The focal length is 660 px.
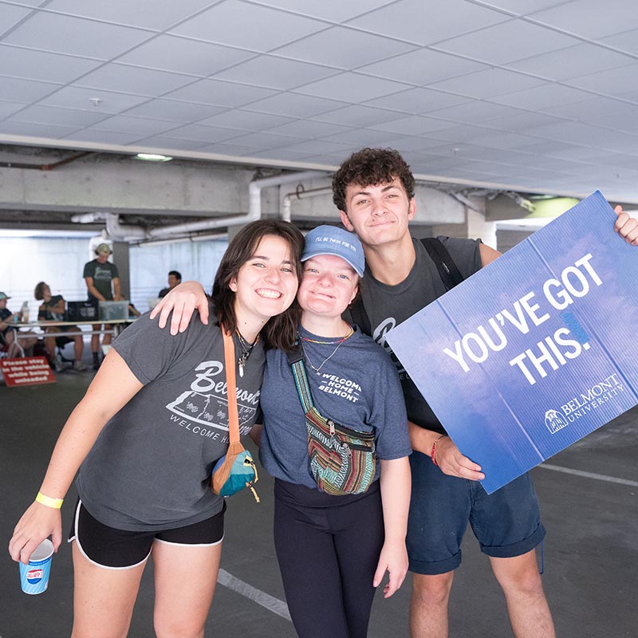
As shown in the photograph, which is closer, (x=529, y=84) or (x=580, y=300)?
(x=580, y=300)

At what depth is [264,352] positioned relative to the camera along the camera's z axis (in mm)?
1860

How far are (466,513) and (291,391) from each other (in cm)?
76

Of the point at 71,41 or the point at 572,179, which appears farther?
the point at 572,179

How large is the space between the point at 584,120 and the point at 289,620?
22.2 ft

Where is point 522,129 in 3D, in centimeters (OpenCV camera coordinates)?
(246, -229, 795)

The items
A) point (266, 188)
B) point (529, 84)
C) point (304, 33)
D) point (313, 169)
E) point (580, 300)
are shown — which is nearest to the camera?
point (580, 300)

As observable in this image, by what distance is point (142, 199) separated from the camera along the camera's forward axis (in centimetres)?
1065

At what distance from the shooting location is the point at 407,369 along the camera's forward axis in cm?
177

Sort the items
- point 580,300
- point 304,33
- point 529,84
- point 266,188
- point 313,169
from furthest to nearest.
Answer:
point 266,188 → point 313,169 → point 529,84 → point 304,33 → point 580,300

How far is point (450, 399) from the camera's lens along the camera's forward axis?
1.75 metres

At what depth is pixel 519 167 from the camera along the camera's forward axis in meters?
10.8

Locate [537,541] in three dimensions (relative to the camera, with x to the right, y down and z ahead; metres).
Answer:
(0.70, 0.72, 2.12)

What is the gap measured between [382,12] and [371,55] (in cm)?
89

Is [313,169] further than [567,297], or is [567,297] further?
[313,169]

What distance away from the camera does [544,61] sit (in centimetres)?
534

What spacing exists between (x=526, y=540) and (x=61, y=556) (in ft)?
8.40

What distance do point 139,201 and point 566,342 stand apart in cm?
982

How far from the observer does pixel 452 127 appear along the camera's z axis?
7.80 meters

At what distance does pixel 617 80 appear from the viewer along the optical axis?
6008mm

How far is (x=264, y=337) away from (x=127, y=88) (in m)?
4.78

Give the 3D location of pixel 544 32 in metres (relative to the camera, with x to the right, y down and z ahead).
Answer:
(1.60, -2.04, 4.67)

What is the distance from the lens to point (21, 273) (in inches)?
826
